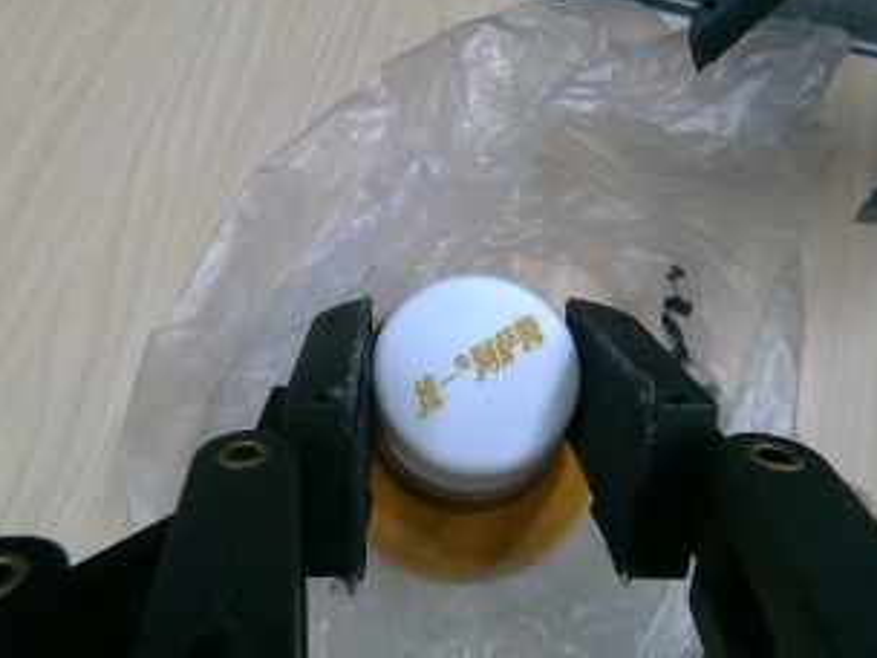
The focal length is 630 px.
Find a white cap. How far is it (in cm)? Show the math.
Position in the image: (468, 379)
Edges: (376, 389), (578, 389)
Size in pixels = 578 - 376 = 202 px
Actual size ≈ 3.0 cm
Distance = focal length * actual size / size in pixels = 630 * 3.0 / 202 = 9.4 cm
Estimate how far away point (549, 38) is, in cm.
23.7
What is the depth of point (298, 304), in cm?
20.7
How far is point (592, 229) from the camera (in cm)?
25.9
